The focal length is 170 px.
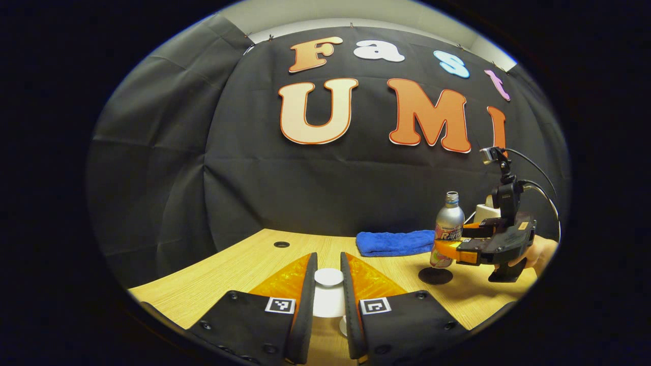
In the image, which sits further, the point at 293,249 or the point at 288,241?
the point at 288,241

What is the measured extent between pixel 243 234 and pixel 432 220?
0.815 meters

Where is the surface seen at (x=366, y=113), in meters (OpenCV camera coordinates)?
(0.146, -0.306, 0.535)

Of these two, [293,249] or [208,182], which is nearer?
[293,249]

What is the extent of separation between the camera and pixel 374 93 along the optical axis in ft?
1.694

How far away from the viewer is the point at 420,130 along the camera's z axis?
501 mm

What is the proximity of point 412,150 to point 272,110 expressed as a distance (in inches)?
23.04

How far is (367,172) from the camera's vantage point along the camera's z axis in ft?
1.872

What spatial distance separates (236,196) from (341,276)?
642 mm

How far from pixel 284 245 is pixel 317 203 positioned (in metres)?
0.218

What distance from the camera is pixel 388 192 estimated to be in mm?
570

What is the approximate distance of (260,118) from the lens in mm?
593

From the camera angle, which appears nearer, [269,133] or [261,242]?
[261,242]

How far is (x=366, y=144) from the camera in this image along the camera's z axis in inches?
21.80

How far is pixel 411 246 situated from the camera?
1.441 ft

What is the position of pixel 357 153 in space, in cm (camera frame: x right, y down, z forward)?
(10.8, -13.5, 56.4)

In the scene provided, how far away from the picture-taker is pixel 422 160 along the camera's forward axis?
525 millimetres
